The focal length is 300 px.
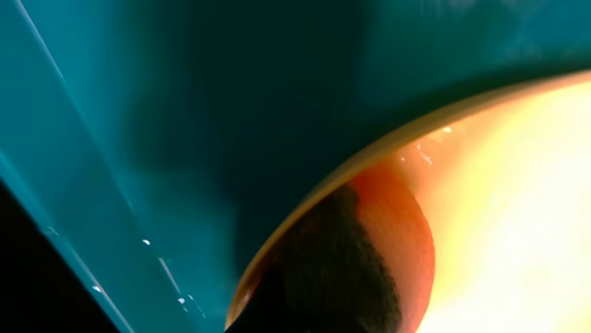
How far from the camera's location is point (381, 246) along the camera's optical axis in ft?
0.297

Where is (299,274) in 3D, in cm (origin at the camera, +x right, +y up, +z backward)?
(0.1, -2.8, -7.7)

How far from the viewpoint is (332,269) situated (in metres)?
0.080

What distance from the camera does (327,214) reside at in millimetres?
92

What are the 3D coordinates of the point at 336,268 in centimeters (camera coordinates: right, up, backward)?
(1.0, -2.7, -8.0)

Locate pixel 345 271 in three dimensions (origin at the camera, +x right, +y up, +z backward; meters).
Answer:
(0.013, -0.028, -0.080)

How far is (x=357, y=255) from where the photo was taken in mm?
84

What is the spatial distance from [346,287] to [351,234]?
0.015m

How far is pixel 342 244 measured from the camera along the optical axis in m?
0.084

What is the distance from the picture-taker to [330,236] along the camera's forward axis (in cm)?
8.6

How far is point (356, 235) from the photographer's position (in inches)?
3.46

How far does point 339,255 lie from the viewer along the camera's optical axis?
82 millimetres

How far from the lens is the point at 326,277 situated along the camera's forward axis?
3.06 inches
